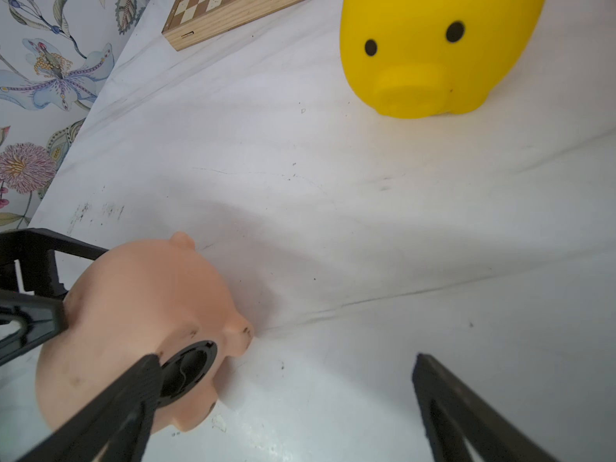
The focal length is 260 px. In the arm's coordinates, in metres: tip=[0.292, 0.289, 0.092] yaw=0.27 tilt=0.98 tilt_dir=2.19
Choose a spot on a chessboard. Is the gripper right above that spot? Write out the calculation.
Chessboard: pixel (198, 20)
Spot straight below the gripper: (346, 365)
Offset right in the image ≈ -0.152 m
Offset up in the image ≈ 0.383 m
Image right, in the arm's axes = (cos(yaw), sin(yaw)) = (cos(0.27), sin(0.27)) = (0.964, 0.267)
Image up, in the arm's axes = (-sin(yaw), cos(yaw)) = (-0.267, 0.964)
Move = offset right * image right + offset up * image up = -0.152 * (0.964, 0.267) + 0.383 * (-0.267, 0.964) = (-0.249, 0.329) m
Target = tip + move = (0.292, 0.289) + (-0.249, 0.329) = (0.043, 0.618) m
Distance to move = sqrt((-0.249)^2 + 0.329^2) = 0.413 m
Lined up (within 0.02 m)? 0.413 >= 0.02, so no
